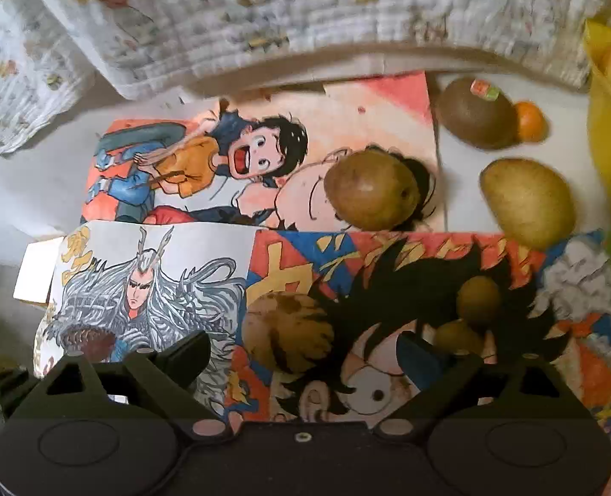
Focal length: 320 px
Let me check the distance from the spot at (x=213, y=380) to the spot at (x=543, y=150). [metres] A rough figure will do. That's roughly 0.31 metres.
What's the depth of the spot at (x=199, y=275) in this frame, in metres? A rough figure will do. It's about 0.24 metres away.
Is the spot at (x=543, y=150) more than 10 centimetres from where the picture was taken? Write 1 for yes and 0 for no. 1
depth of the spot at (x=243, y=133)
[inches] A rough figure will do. 12 inches, roughly.
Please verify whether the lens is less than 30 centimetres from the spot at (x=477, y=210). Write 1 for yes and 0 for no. 1
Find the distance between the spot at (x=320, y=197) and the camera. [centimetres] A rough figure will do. Its depth is about 24 centimetres.
